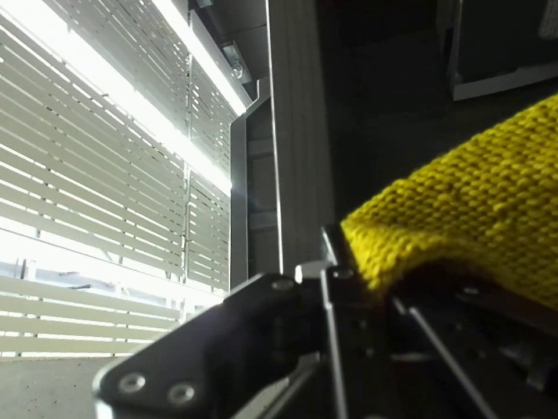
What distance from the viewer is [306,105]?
0.191 meters

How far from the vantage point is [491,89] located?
0.516m

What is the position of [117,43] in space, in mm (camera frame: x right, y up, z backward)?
(-1693, 1736, -4421)

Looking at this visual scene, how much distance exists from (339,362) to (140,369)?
40 millimetres

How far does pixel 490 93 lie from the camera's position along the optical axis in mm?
522

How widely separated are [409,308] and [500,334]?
0.025m

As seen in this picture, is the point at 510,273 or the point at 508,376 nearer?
the point at 508,376

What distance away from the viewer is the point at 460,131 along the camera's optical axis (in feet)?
1.706

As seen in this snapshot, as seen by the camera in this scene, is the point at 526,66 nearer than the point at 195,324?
No

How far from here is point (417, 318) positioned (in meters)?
0.101

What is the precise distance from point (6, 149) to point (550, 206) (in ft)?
12.447

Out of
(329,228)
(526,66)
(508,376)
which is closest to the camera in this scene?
(508,376)

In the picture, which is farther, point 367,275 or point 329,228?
point 329,228

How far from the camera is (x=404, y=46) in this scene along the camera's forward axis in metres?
0.573

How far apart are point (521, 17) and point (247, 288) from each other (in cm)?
44.3

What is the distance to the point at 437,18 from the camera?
0.544 metres

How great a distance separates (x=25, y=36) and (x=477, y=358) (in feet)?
13.915

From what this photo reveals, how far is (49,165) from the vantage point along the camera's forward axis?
11.642 ft

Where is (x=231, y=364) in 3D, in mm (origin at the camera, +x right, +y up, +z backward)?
(-11, -36, -98)

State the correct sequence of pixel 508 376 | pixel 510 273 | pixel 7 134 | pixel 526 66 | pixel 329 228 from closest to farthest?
1. pixel 508 376
2. pixel 510 273
3. pixel 329 228
4. pixel 526 66
5. pixel 7 134

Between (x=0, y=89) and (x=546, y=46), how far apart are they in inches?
147.00

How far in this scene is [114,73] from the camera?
4.386 meters

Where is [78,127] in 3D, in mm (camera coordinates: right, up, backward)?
(-1849, 760, -3895)
